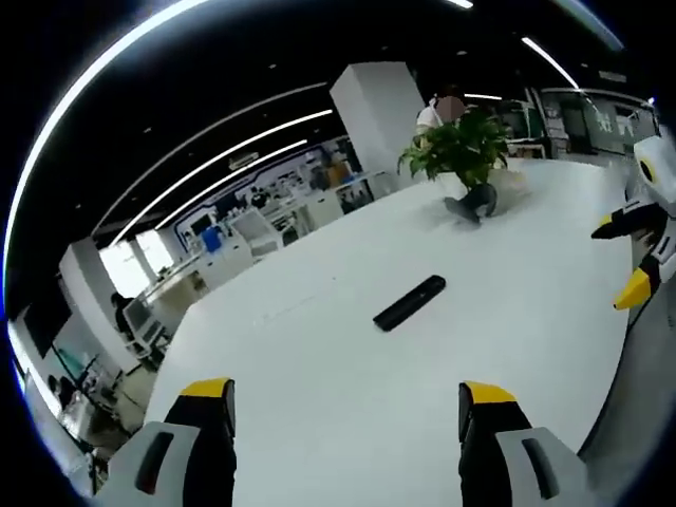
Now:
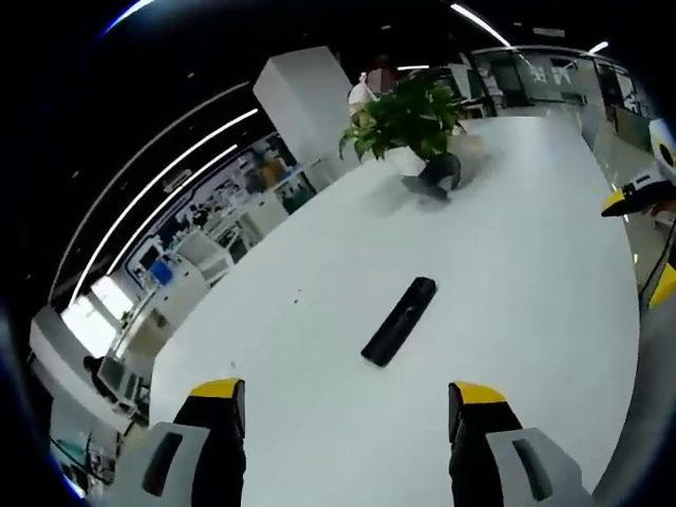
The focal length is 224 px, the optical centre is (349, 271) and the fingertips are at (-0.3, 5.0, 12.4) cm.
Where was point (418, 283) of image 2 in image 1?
[432, 280]
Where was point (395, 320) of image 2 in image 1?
[406, 301]
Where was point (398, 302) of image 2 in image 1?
[413, 290]
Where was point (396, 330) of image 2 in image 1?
[405, 308]
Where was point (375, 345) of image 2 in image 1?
[385, 316]
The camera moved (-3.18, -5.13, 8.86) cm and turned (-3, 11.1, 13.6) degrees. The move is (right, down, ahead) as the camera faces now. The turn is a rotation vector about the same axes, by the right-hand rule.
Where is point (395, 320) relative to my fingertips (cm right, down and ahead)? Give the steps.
Same point in image 1: (406, 301)
Lens distortion: small
Without the rotation = (406, 301) rotated by (3, -11.1, -13.6) degrees = (366, 280)
Shift in y = 280 - 320 = -40 px
Pixels from centre = 280 - 271 = 9 px
Depth = (focal length * move down - pixels from centre * move ahead) / shift = (224 * (-5.13) - 9 * 8.86) / (-40) = (-1149.12 - 79.74) / (-40) = -1228.86 / (-40) = 30.7 cm
Right of the camera: about 6.5 cm
Down from the camera: about 7.0 cm
From the fingertips = (right, down, depth) - fingertips = (6.5, 7.0, 30.7) - (-0.3, 5.0, 12.4) = (6.8, 2.0, 18.3) cm
Between the fingers? no
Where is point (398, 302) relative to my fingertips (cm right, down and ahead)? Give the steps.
Same point in image 1: (413, 290)
Lens distortion: small
Without the rotation = (413, 290) rotated by (3, -11.1, -13.6) degrees = (369, 268)
Shift in y = 268 - 302 = -34 px
Pixels from centre = 268 - 271 = -3 px
Depth = (focal length * move down - pixels from centre * move ahead) / shift = (224 * (-5.13) - (-3) * 8.86) / (-34) = (-1149.12 - (-26.58)) / (-34) = -1122.54 / (-34) = 33.0 cm
Right of the camera: about 7.4 cm
Down from the camera: about 4.7 cm
From the fingertips = (right, down, depth) - fingertips = (7.4, 4.7, 33.0) - (-0.3, 5.0, 12.4) = (7.7, -0.3, 20.6) cm
Between the fingers? no
